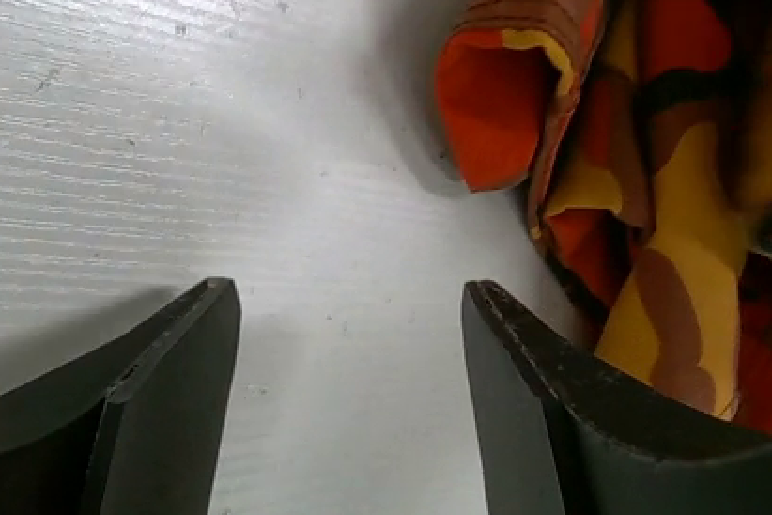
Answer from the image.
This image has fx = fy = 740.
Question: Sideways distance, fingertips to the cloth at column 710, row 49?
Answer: 0.107 meters to the right, roughly.

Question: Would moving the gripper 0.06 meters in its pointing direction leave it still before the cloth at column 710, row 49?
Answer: yes

